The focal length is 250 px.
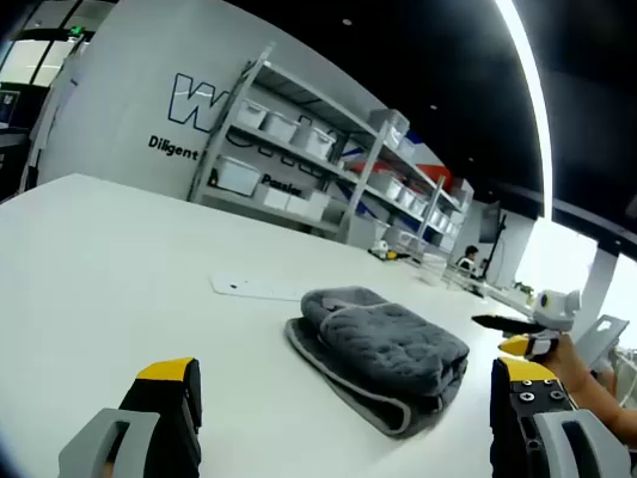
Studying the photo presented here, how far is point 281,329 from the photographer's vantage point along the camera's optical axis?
0.291 metres

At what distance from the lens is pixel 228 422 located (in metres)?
0.133

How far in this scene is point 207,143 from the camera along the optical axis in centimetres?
219.1

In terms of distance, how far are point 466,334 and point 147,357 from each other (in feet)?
2.078

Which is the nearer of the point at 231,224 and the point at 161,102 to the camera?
the point at 231,224

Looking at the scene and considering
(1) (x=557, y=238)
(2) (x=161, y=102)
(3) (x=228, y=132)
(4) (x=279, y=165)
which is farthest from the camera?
(1) (x=557, y=238)

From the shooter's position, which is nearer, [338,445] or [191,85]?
[338,445]

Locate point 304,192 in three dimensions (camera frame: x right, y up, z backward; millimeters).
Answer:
(-170, 531, -2904)

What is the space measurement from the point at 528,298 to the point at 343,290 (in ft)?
12.713

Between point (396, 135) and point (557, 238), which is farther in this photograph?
point (557, 238)

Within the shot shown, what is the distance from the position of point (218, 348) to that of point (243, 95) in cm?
195.1

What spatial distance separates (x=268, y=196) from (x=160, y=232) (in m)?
1.804

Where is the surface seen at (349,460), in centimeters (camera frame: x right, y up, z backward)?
(1.7, -15.7, -12.8)

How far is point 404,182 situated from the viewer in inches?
158.52

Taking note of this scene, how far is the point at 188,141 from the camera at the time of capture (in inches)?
82.15

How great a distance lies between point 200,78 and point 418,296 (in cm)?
256.7

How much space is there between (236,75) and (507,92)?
292.1cm

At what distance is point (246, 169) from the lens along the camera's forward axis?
7.070 ft

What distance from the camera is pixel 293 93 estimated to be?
2215 millimetres

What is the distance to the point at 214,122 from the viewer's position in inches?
85.18

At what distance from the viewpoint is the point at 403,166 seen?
3301 millimetres

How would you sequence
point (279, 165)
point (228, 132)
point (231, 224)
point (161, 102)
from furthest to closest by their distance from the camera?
1. point (279, 165)
2. point (228, 132)
3. point (161, 102)
4. point (231, 224)

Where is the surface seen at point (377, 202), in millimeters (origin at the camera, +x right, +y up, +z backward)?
(892, 566, -3805)
